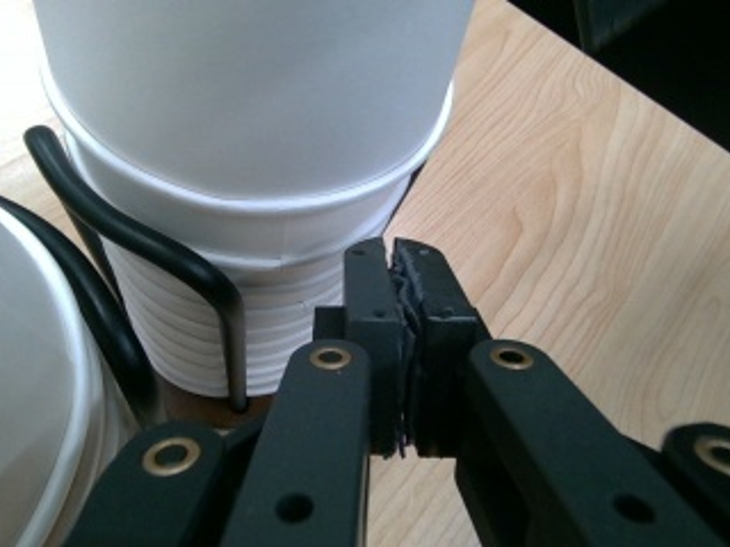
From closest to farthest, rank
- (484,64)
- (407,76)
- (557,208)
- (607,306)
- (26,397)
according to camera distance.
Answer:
(26,397) → (407,76) → (607,306) → (557,208) → (484,64)

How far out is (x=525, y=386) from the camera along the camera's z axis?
66mm

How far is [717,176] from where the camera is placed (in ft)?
1.270

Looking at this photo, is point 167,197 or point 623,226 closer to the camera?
point 167,197

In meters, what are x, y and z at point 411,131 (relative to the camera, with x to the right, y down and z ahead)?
(0.009, -0.029, 0.100)

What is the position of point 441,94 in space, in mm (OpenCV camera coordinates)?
(16, -37, 103)

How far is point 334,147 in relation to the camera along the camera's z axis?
9.0cm

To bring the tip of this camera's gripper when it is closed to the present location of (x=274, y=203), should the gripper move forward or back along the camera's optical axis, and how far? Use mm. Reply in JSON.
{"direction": "back", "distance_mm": 18}

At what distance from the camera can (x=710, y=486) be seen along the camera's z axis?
0.053m

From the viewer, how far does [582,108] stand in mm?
388

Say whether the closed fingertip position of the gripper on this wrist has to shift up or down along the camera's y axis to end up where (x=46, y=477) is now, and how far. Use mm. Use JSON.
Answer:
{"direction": "down", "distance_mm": 21}

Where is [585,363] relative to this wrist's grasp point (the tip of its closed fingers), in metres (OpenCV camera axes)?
(0.115, 0.041, 0.158)

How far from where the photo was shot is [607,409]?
262 mm

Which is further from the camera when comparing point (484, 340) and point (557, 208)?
point (557, 208)

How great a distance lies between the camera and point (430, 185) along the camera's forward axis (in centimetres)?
30.7

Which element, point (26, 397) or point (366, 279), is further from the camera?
point (366, 279)

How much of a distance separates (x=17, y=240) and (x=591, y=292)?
292 millimetres

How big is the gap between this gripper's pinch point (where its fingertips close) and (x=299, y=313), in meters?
0.036

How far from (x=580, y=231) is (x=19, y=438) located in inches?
12.57

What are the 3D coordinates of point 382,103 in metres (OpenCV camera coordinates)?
(0.003, -0.030, 0.088)

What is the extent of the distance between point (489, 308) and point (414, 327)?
197mm

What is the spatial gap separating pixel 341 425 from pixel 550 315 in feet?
0.808

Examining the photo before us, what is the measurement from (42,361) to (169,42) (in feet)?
0.160

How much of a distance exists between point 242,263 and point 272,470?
0.207 ft

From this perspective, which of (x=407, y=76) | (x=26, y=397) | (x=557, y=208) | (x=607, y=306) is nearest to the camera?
(x=26, y=397)

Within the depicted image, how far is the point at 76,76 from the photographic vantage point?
8.4 cm

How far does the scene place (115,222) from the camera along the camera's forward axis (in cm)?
10.0
